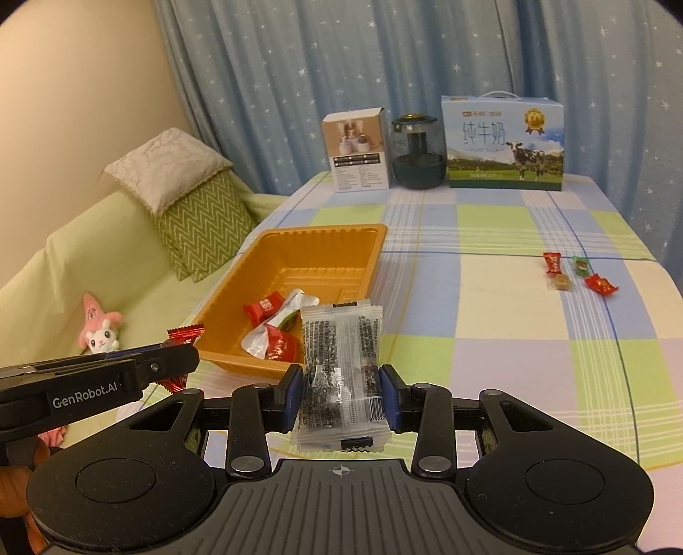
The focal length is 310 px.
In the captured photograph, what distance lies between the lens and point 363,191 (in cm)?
73.6

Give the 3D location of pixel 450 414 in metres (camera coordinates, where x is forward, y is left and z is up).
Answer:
(0.077, -0.029, -0.032)

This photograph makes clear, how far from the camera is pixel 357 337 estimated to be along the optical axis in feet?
0.497

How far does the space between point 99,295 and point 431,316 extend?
4.380 feet

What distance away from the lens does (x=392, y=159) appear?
68.4 cm

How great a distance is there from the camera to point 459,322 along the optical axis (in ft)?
1.229

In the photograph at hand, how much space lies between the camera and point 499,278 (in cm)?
41.6

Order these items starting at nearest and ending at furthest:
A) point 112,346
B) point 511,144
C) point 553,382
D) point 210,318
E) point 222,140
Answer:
point 553,382 → point 210,318 → point 511,144 → point 112,346 → point 222,140

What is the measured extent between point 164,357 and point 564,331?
406 mm

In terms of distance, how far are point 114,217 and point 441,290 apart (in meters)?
1.292

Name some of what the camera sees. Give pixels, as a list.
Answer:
- clear dark-speckled packet [339, 363]

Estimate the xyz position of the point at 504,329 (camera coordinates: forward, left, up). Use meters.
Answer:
(0.349, -0.198, -0.041)

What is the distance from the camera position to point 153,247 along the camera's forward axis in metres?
1.219

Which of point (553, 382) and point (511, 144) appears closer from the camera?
point (553, 382)

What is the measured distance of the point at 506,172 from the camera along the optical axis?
0.598 metres

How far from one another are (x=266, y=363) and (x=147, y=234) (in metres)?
1.194

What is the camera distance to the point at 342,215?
2.140 ft
